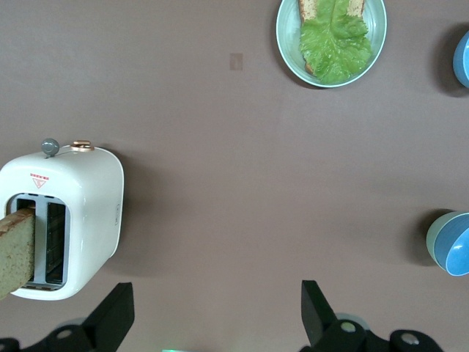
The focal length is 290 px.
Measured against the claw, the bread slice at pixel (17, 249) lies left.
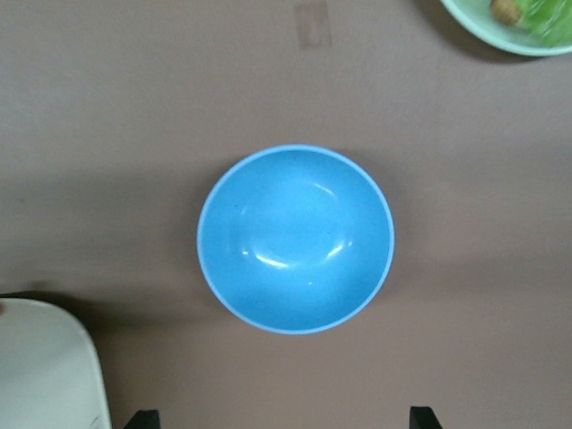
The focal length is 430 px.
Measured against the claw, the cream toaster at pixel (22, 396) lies left.
